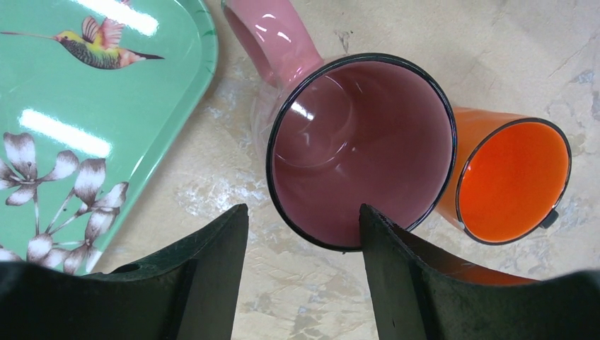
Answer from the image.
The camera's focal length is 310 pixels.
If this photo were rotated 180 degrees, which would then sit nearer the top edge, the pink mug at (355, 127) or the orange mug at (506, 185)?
the orange mug
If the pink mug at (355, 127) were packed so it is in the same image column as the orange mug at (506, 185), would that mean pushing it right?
yes
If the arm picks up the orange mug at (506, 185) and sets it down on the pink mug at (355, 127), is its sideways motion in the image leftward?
yes
